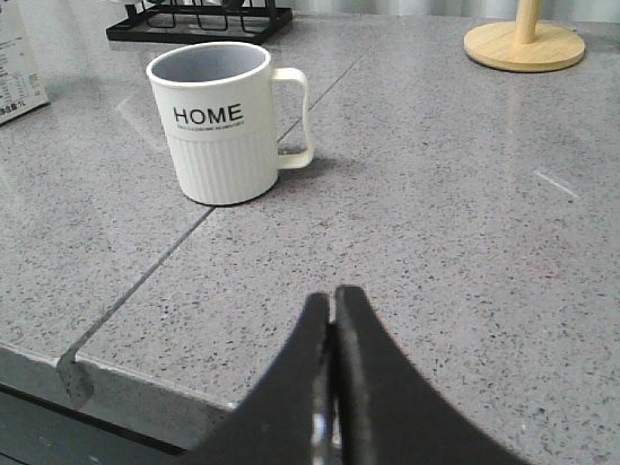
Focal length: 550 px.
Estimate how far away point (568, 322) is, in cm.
28.1
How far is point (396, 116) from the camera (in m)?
0.50
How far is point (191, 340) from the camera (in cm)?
28.8
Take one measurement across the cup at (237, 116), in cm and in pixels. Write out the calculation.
True span ~ 11.3 cm
Endpoints: (216, 43), (260, 193)
Span in the image = sqrt((260 - 216)**2 + (193 - 43)**2) = 156 px
